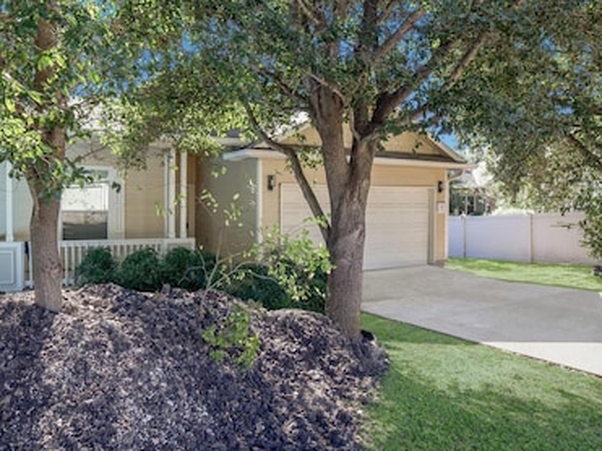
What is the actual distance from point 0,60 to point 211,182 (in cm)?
803

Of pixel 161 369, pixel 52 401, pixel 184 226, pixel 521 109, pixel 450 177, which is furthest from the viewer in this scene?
pixel 450 177

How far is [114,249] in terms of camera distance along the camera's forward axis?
8.98 m

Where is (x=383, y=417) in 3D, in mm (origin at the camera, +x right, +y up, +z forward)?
(644, -1551, 4027)

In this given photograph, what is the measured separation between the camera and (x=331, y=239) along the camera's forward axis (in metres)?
5.45

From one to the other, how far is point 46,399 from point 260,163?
7.07 m

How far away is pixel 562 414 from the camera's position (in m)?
4.32

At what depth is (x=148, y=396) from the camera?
3270mm

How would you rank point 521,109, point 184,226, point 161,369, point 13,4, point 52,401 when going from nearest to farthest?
point 13,4, point 52,401, point 161,369, point 521,109, point 184,226

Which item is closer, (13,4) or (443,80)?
(13,4)

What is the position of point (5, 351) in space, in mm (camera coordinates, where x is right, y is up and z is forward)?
(-2200, -933, 3279)

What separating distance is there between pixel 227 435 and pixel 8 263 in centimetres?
655

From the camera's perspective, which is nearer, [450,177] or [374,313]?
[374,313]

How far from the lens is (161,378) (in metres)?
3.47

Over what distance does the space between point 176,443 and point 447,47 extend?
14.0 ft

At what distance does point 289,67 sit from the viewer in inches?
173

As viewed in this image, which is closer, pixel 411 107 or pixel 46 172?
pixel 46 172

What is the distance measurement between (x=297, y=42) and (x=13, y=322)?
3364mm

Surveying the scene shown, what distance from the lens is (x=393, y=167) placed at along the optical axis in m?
12.1

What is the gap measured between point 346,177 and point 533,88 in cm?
276

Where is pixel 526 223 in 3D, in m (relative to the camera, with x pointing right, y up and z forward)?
(7.21, 0.16, 16.14)

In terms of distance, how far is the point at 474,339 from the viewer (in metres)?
6.38

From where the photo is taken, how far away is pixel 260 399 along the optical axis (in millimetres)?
3756
